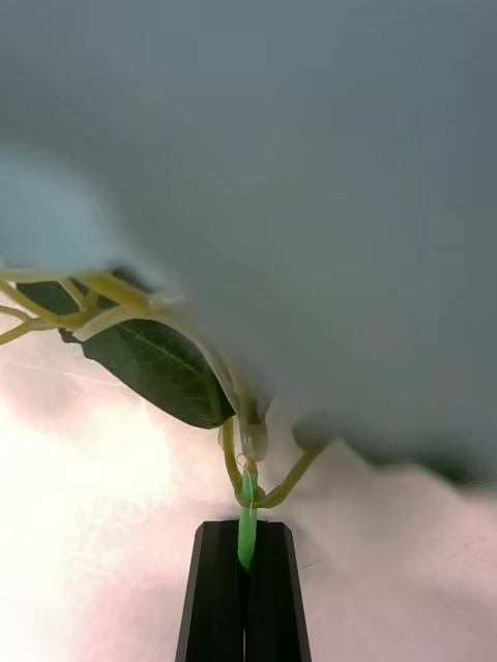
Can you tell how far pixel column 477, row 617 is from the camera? 10.5 centimetres.
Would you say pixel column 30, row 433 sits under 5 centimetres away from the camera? Nope.
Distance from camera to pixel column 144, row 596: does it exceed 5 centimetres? Yep.
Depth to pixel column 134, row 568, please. 11.7 centimetres.
